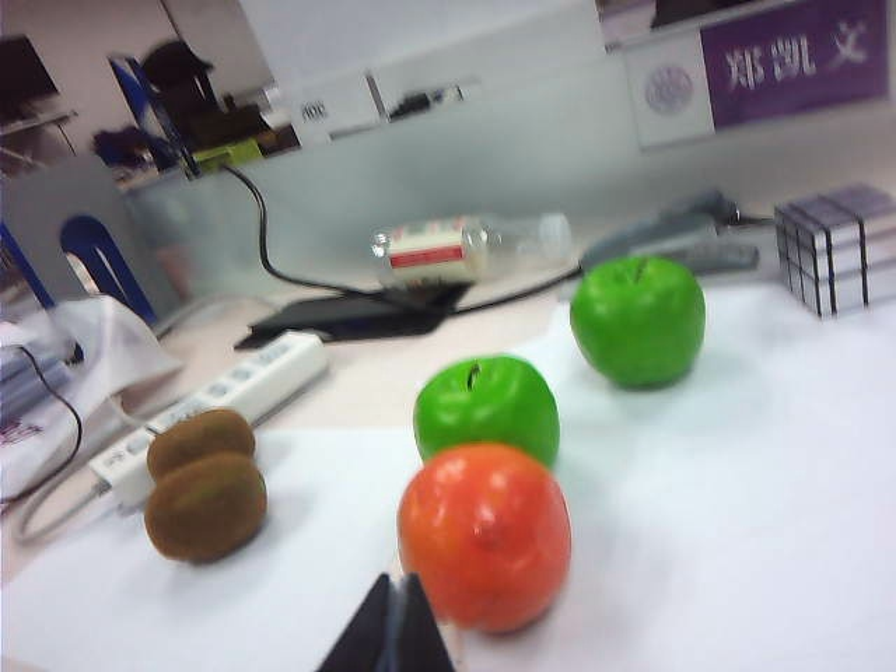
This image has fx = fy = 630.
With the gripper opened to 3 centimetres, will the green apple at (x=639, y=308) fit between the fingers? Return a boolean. False
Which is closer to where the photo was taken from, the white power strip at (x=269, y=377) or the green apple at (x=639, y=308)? The nearer one is the green apple.
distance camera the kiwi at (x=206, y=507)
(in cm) Looks like 37.6 centimetres.
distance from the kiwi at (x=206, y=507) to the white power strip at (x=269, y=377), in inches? 6.7 inches or so.
